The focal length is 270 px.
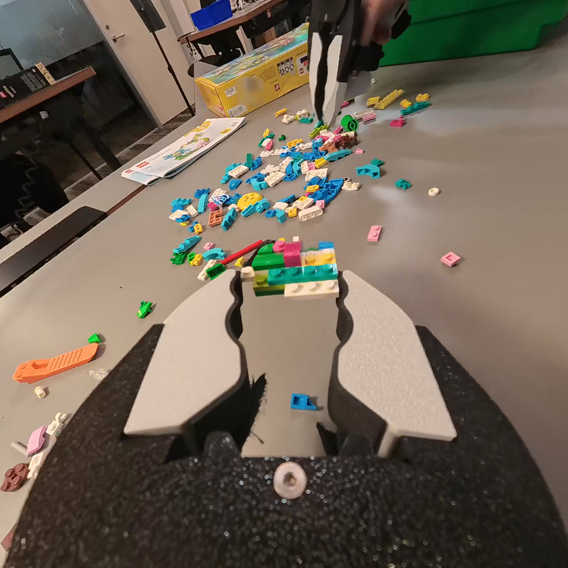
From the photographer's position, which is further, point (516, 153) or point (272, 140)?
point (272, 140)

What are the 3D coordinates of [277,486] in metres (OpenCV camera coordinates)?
(-0.001, 0.037, 0.048)

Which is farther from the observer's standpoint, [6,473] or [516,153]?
[516,153]

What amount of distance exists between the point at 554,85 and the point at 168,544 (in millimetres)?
469

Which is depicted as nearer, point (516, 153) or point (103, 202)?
point (516, 153)

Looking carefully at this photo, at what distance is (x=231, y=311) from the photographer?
98mm

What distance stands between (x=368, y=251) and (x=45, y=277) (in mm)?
404

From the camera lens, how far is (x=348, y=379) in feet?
0.24

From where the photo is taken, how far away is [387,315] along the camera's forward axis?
9.7 centimetres

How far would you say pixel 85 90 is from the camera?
10.254 ft

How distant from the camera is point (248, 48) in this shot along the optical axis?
3499mm

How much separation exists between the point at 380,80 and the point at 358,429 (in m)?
0.55

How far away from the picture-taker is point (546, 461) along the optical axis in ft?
0.36

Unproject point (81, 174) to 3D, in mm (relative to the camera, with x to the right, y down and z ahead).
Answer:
(-2417, -1297, 3310)

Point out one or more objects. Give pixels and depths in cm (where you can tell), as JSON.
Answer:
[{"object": "green bin", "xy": [488, 15], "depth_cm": 36.0}, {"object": "instruction booklet", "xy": [188, 148], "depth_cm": 51.1}, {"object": "yellow set box", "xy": [254, 85]}, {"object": "orange brick separator", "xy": [55, 362], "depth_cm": 23.4}, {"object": "grey table", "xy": [453, 284], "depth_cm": 17.8}, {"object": "partly built lego model", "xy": [296, 270], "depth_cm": 12.6}]

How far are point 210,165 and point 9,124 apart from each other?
1.43 m

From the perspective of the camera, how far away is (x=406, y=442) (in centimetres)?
5.9

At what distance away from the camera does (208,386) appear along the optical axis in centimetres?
7.0
